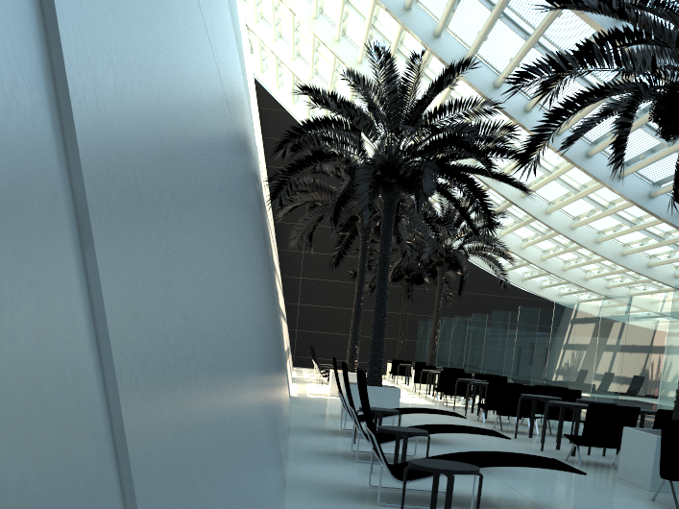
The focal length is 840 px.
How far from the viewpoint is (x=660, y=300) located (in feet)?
46.6

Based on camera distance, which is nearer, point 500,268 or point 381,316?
point 381,316

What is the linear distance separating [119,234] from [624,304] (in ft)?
49.0

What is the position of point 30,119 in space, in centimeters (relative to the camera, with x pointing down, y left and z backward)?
(-17, 41, -116)

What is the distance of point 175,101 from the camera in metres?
2.92

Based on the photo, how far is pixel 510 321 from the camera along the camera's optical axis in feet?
77.9

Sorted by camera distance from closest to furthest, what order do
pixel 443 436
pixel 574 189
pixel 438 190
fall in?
pixel 443 436 → pixel 438 190 → pixel 574 189

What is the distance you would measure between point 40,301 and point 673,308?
12660 millimetres

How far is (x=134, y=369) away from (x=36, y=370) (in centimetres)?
49

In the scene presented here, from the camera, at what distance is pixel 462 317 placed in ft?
96.8

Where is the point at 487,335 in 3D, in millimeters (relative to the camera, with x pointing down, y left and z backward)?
(2504, -4605, -26327)

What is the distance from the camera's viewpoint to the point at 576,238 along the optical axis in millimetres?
28296

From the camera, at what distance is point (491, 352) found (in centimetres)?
2374

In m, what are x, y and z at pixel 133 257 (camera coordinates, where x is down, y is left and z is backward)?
(0.01, 0.39, -1.63)

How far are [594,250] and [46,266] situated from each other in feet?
93.7

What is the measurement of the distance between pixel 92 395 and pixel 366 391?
6.04 meters

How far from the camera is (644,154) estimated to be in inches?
837

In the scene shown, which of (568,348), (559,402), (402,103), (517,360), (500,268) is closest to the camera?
(559,402)

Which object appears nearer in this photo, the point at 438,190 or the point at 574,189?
the point at 438,190

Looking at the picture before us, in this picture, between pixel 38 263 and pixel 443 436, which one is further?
pixel 443 436

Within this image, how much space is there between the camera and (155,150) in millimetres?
2208

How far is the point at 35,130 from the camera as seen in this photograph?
1170 mm

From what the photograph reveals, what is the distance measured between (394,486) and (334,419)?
6797 millimetres
